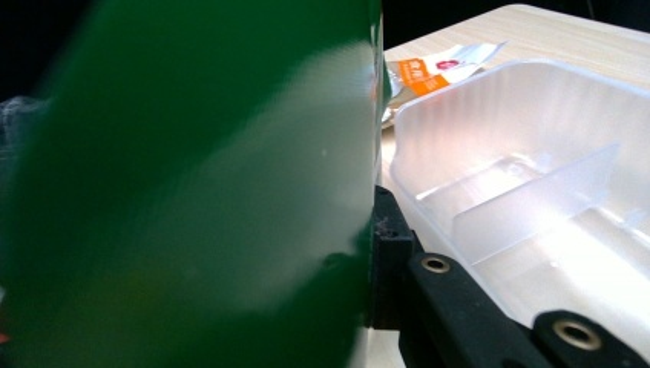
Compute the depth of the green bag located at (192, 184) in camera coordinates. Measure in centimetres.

4.4

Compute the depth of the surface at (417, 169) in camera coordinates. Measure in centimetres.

28.0

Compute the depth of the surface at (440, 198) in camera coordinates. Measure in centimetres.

29.2

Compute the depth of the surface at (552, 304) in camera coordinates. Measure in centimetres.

21.0

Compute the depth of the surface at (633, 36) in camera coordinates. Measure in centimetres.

40.6

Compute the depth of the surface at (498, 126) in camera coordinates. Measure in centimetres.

28.9

